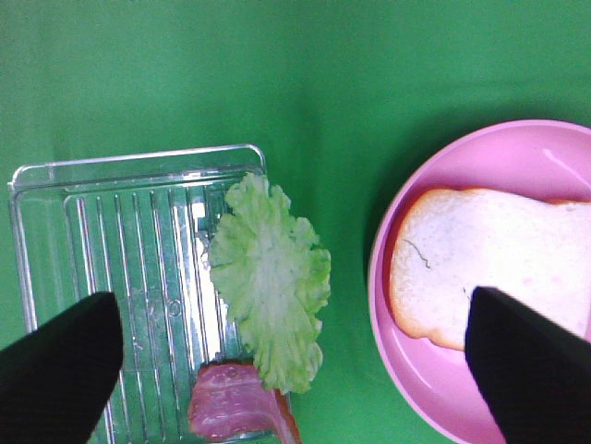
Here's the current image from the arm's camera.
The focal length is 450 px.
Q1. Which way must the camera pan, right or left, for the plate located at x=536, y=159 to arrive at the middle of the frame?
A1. Right

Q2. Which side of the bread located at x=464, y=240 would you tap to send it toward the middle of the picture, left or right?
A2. Right

